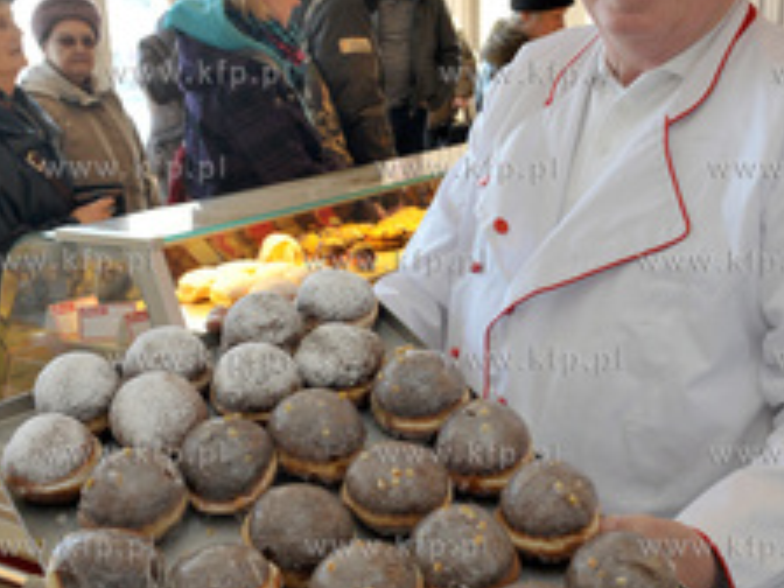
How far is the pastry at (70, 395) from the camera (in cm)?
111.7
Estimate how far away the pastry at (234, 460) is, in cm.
103.7
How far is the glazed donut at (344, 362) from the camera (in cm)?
115.2
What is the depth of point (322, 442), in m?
1.04
